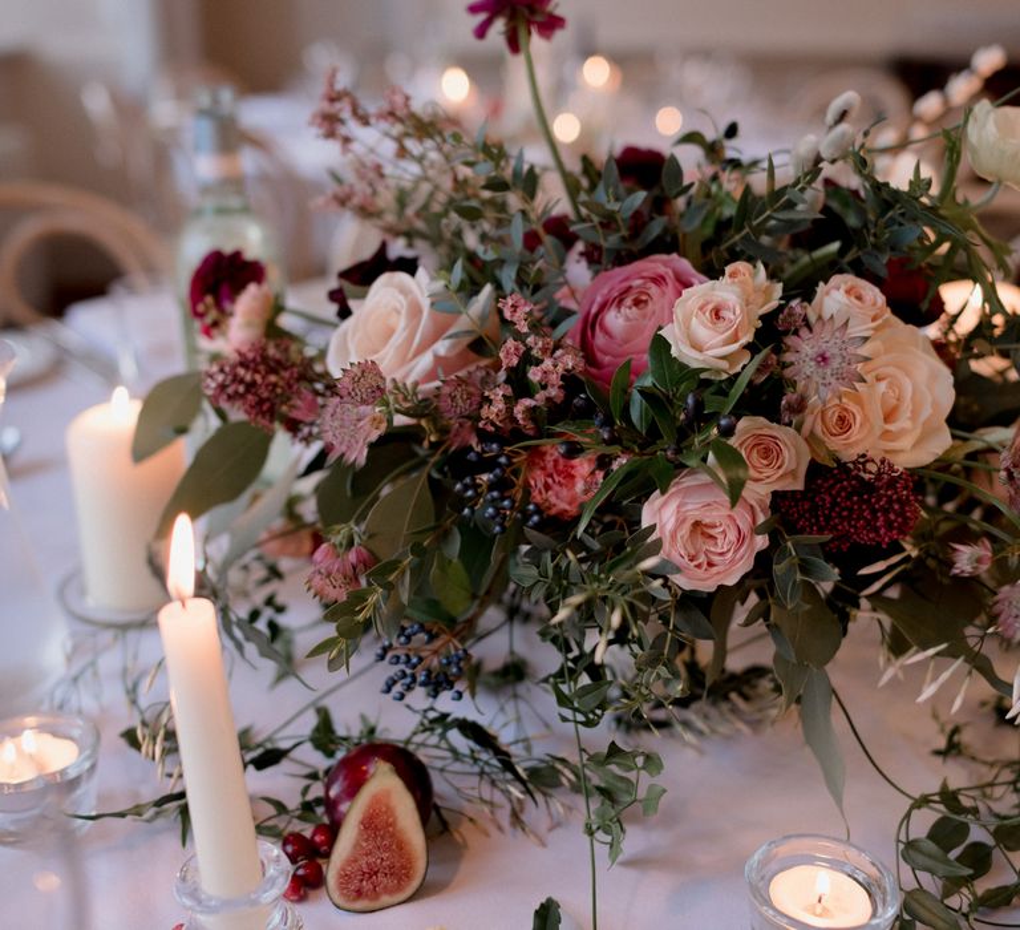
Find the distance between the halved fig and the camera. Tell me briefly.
The depth is 27.2 inches.

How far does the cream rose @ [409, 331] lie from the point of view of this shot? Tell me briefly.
About 29.0 inches from the camera.

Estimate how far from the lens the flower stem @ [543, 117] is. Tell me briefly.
Roughly 31.6 inches from the viewpoint.

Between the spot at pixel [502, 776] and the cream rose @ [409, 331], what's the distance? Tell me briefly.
Roughly 7.8 inches in a straight line.

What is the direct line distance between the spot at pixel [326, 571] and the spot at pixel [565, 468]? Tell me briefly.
Around 4.2 inches.

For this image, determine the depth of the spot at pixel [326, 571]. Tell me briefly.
That's 27.4 inches.

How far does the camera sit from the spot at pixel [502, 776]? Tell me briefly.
I'd say 29.7 inches.

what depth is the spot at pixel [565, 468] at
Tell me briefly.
I'd say 27.8 inches.

